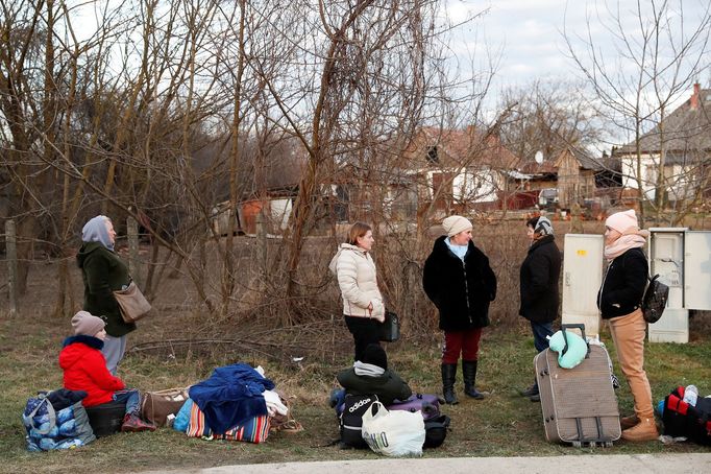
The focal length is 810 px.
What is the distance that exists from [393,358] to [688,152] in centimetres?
611

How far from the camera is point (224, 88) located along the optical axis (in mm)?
11609

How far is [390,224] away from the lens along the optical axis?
10.5 meters

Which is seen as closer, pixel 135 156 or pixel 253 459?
pixel 253 459

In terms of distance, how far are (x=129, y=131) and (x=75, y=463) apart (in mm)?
8021

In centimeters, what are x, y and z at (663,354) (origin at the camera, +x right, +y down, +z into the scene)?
(369, 140, 969)

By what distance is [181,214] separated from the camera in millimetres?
14898

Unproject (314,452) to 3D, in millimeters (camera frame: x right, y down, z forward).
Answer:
(-294, 1536, 5773)

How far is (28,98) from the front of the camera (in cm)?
1330

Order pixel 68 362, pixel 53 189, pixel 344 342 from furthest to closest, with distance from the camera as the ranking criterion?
1. pixel 53 189
2. pixel 344 342
3. pixel 68 362

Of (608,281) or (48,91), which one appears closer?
(608,281)

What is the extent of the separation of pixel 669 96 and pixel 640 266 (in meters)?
5.86

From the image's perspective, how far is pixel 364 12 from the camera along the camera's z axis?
32.9 feet

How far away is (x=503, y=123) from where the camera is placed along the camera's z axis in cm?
1123

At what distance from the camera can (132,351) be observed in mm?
9773

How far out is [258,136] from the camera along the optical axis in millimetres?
11703

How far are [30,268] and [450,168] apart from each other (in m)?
13.4

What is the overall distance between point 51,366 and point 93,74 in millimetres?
5760

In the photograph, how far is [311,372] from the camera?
28.7ft

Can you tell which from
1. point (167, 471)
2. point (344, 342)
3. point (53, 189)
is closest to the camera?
point (167, 471)

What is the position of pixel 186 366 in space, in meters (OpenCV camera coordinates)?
(-1.88, 1.44, 8.98)

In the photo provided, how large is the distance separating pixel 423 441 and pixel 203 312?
6.76m
